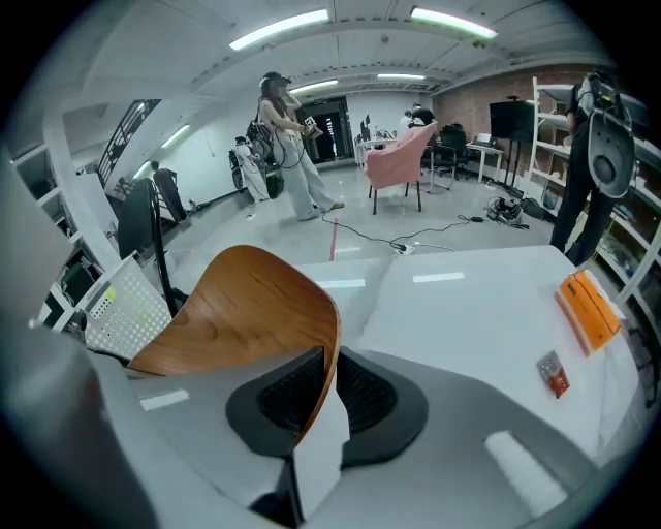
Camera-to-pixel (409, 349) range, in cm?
~18.4 centimeters.
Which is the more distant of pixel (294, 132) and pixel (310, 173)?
Pixel (310, 173).
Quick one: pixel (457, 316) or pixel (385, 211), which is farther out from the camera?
Pixel (385, 211).
